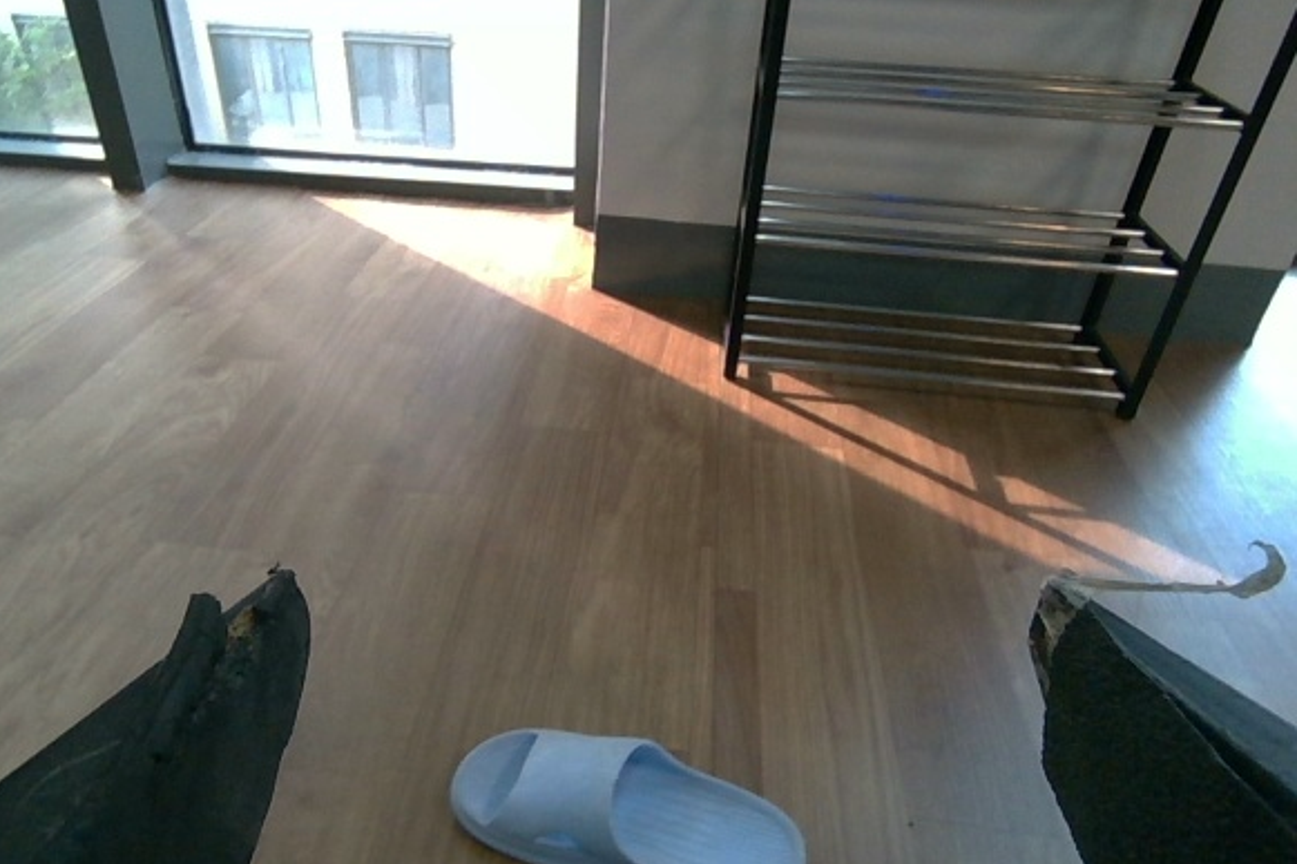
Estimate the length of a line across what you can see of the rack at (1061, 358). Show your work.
True size ≈ 55.7 cm
Edges: (756, 98), (1254, 147)
Size in pixels = sqrt((1254 - 756)^2 + (147 - 98)^2) = 500 px
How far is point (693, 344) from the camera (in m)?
1.175
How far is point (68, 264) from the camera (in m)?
1.351
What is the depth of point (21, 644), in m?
0.721
